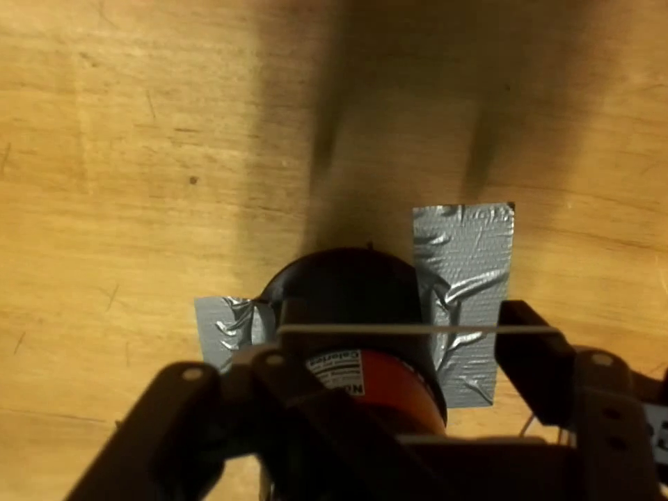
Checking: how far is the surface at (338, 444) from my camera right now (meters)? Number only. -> 0.085
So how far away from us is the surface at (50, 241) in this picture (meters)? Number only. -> 0.264
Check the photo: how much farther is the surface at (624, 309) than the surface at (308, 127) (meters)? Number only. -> 0.042
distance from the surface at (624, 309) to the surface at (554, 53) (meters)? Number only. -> 0.142
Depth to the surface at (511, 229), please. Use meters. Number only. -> 0.258
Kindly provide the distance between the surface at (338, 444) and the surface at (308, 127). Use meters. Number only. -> 0.176
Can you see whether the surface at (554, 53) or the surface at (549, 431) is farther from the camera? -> surface at (549, 431)
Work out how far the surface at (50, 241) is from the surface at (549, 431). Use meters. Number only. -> 0.309
